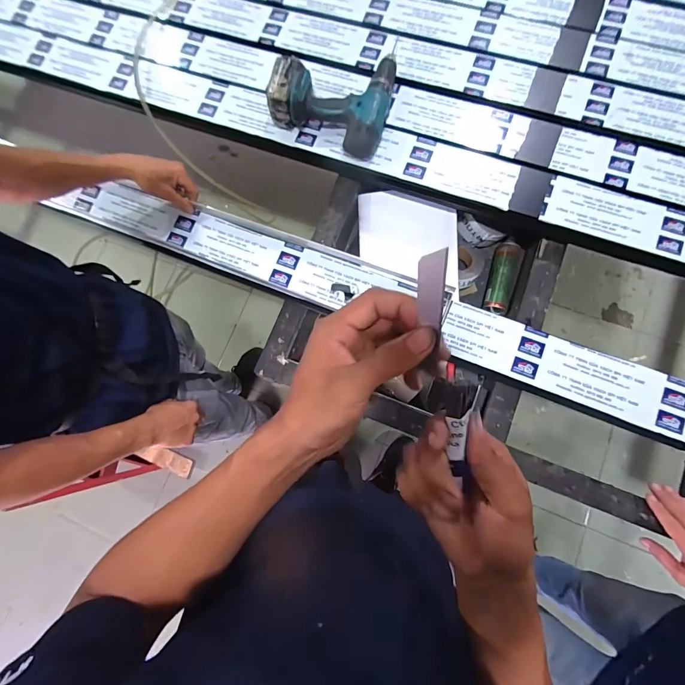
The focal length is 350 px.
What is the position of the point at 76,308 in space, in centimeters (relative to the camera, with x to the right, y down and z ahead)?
(-42.0, -5.4, 55.5)

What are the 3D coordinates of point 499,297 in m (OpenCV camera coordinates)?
(0.345, -0.100, 0.774)

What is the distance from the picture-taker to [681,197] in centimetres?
64.9

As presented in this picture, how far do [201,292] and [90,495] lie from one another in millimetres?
1060

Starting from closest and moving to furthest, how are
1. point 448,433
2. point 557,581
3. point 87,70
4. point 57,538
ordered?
point 448,433
point 87,70
point 557,581
point 57,538

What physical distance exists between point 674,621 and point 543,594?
497mm

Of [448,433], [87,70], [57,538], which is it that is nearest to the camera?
[448,433]

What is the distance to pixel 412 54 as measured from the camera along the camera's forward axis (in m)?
0.74

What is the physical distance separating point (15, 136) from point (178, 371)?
1.61 m

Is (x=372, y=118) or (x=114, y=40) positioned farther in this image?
(x=114, y=40)

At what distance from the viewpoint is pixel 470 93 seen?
72.7cm

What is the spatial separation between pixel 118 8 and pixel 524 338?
1.18m

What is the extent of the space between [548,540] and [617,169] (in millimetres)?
1344

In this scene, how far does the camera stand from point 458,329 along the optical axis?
653 mm

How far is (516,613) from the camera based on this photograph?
0.28 m

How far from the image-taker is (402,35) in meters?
0.76

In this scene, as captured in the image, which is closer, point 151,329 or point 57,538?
point 151,329

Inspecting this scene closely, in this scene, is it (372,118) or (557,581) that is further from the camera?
(557,581)

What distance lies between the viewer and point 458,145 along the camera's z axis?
0.71 meters

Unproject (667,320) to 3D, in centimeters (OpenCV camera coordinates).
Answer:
(127.2, -8.8, 137.6)

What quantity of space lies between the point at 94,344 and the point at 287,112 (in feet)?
1.84

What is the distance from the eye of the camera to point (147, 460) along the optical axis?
134.4 centimetres

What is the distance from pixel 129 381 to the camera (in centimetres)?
62.2
